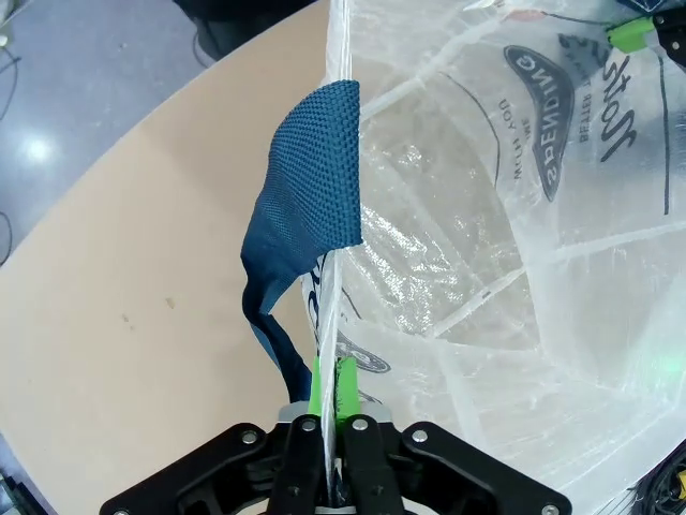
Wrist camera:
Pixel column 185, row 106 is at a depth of 38.1 centimeters.
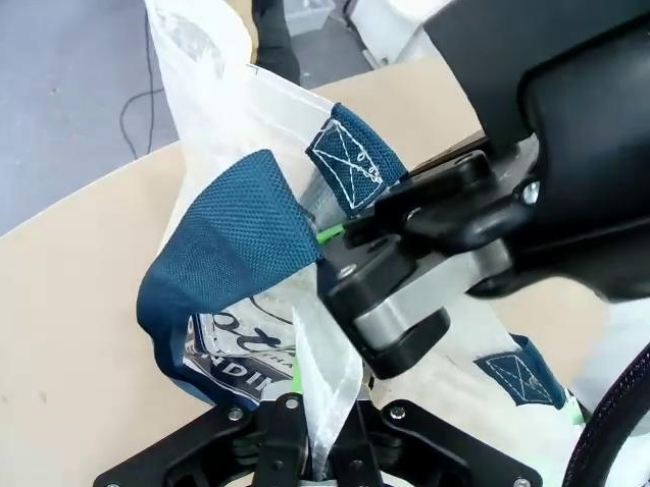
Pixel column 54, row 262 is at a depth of 34.7 centimeters.
